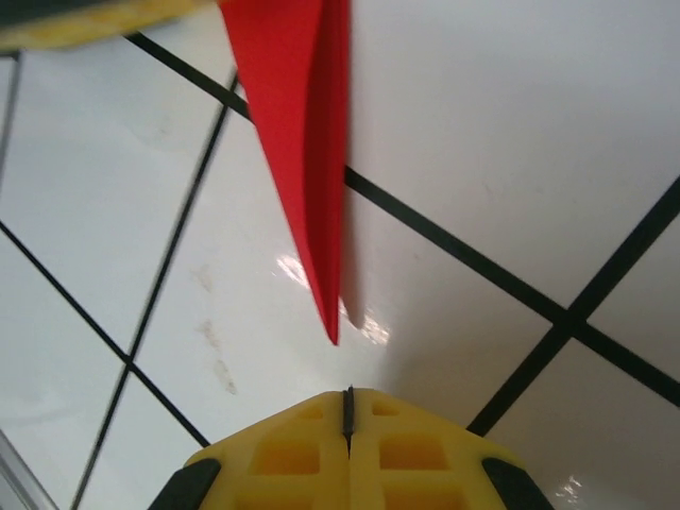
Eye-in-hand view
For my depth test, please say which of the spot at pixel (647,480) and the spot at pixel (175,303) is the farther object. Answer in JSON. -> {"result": "spot at pixel (175,303)"}
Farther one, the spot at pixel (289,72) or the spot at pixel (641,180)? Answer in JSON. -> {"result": "spot at pixel (289,72)"}
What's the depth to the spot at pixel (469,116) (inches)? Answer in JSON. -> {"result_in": 3.4}
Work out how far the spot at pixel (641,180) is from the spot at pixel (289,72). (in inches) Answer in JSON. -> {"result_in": 3.0}
